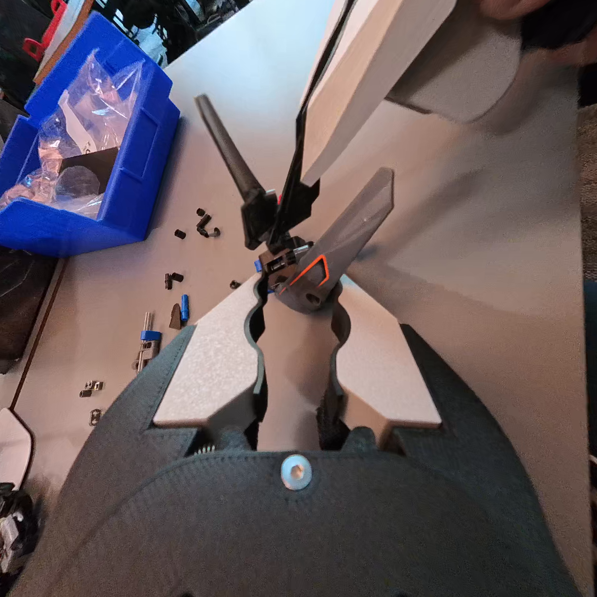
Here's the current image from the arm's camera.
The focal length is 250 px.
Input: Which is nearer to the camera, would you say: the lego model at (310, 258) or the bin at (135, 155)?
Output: the lego model
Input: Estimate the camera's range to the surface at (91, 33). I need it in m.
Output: 0.266m
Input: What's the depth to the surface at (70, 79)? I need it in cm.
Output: 32.2cm
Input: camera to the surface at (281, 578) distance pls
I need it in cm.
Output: 3.8cm
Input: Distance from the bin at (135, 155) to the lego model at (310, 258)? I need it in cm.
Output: 27.2cm
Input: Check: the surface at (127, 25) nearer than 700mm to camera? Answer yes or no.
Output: no
